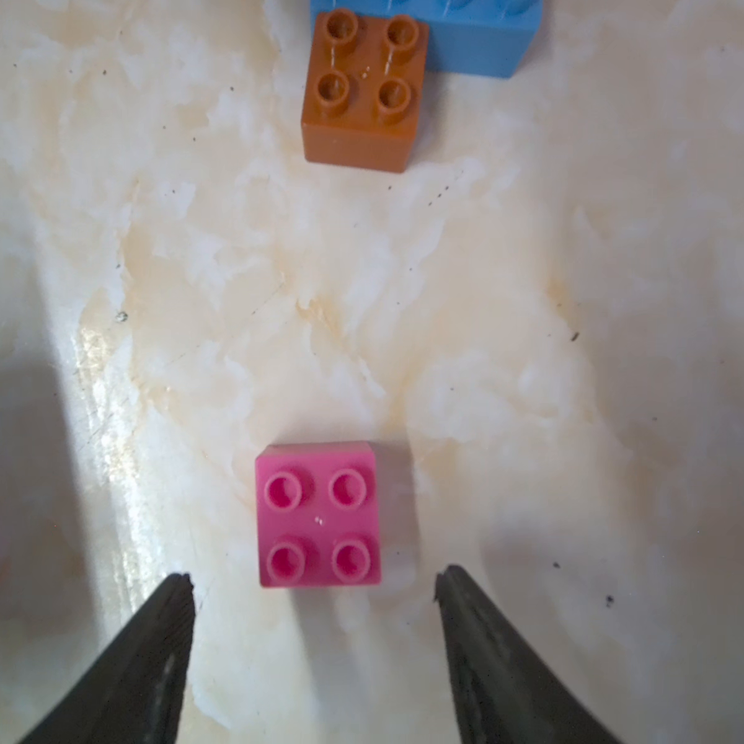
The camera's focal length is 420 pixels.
From the hand's current position, the brown brick at (366, 91) is to the right.
For the fingertips to be even with the brown brick at (366, 91), the arm must advance 2.9 inches.
Before approaching the pink brick at (318, 516), the arm must first move 0.0 inches to the left and 0.2 inches up.
Aligning the fingers with the brown brick at (366, 91), as seen in the wrist camera, takes a vertical move of 3.9 inches up.
In the pointing direction, the distance still to close between the jaws and the pink brick at (318, 516) is 0.7 inches.
